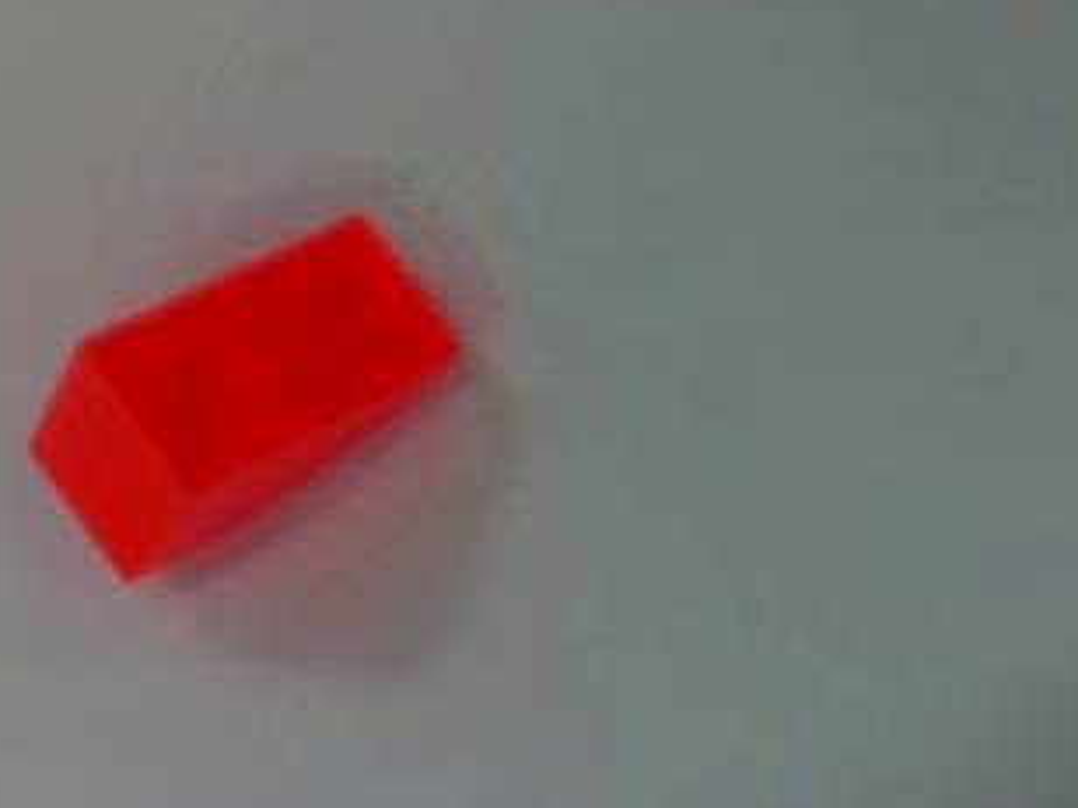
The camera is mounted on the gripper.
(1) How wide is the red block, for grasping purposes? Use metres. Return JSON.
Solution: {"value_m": 0.018}
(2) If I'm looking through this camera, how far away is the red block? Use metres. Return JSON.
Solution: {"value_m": 0.174}
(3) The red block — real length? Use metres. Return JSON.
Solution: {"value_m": 0.035}
